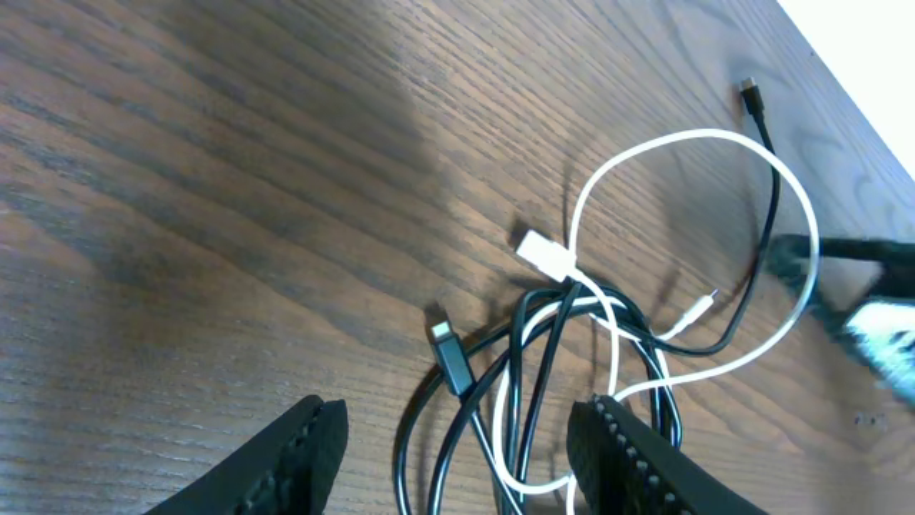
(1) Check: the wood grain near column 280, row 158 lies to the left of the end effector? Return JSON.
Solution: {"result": true}
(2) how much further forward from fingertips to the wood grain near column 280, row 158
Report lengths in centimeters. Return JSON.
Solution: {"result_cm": 8.3}
